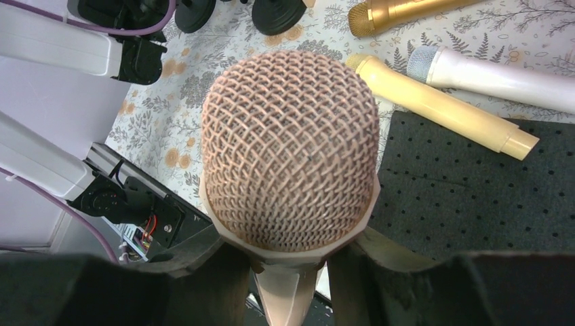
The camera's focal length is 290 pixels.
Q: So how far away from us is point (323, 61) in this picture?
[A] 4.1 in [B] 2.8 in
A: B
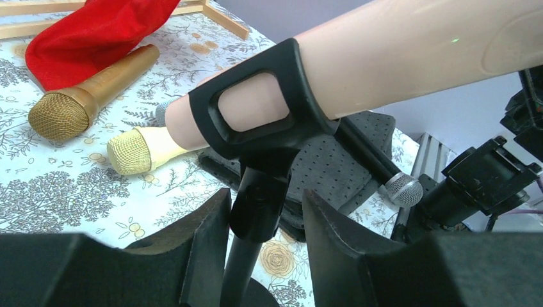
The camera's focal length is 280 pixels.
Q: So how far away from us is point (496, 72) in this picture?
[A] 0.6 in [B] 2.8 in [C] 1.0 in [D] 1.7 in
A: B
